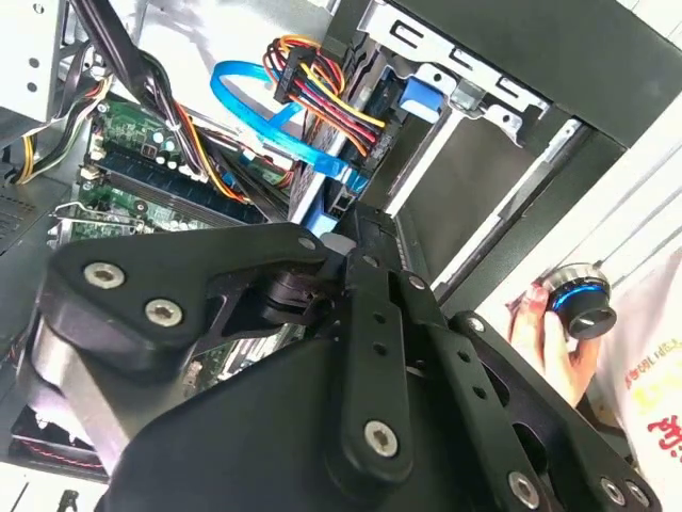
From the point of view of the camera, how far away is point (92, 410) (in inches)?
2.55

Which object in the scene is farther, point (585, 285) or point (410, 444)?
point (585, 285)

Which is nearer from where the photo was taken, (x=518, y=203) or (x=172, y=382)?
(x=172, y=382)

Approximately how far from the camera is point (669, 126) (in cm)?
34.9

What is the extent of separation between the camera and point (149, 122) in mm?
318

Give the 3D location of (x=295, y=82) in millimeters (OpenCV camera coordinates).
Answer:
(-19, -74, 181)

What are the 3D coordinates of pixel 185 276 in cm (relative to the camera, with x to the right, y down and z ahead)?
(-2.9, 0.4, 7.9)

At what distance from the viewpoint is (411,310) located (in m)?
0.112

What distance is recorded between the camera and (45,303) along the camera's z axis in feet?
0.214

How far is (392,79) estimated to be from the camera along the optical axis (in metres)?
0.180

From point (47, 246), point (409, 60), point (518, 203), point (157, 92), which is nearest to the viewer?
point (409, 60)

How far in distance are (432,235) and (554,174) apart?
11.6 cm

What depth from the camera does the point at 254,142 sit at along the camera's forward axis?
28.0 cm

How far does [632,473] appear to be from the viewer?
0.278 feet

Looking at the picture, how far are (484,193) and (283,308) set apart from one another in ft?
0.573

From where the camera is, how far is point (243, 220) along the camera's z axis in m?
0.345

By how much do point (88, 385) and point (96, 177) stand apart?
1.032ft

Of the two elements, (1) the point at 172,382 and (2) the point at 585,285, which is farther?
(2) the point at 585,285

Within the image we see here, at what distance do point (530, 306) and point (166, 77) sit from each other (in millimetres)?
390

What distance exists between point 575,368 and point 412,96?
1.339 ft

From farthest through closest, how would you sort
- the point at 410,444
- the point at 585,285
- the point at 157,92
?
the point at 585,285 → the point at 157,92 → the point at 410,444

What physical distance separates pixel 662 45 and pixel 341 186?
13.3 centimetres

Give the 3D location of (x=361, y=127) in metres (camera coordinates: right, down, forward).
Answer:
(0.010, -0.055, 0.183)
